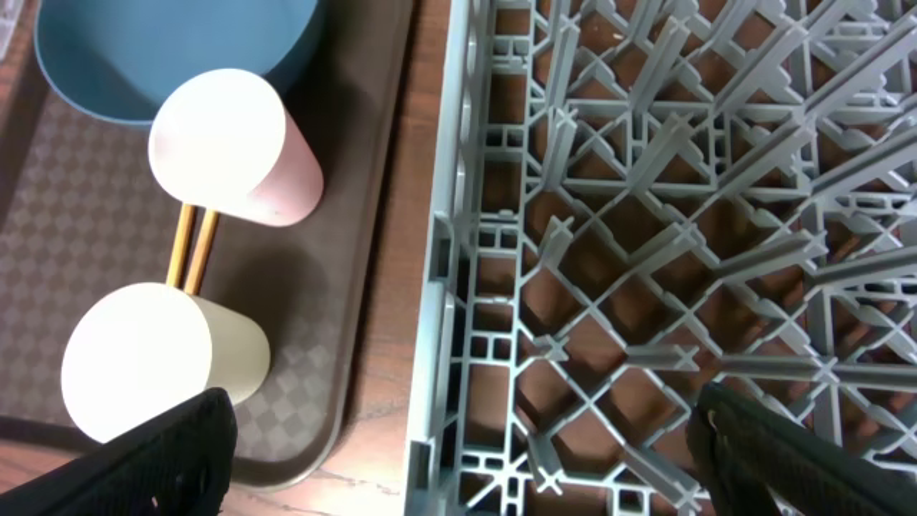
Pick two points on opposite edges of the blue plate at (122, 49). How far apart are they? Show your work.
Physical size ≈ 17.4 cm
Edges: (39, 62), (307, 62)
Size in the image = 307 − 39 = 268 px
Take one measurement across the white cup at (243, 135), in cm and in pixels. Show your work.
Physical size ≈ 7.3 cm
Edges: (223, 211), (259, 78)
Size in the image = √((259 − 223)² + (211 − 78)²) = 138 px
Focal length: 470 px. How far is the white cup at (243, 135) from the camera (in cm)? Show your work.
Distance from the camera = focal length × physical size ÷ size in the image = 470 × 7.3 ÷ 138 = 24.9 cm
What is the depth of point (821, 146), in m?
0.29
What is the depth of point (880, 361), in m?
0.26
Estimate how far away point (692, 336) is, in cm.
27.2
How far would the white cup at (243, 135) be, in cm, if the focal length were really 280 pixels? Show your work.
Distance from the camera = focal length × physical size ÷ size in the image = 280 × 7.3 ÷ 138 = 14.8 cm
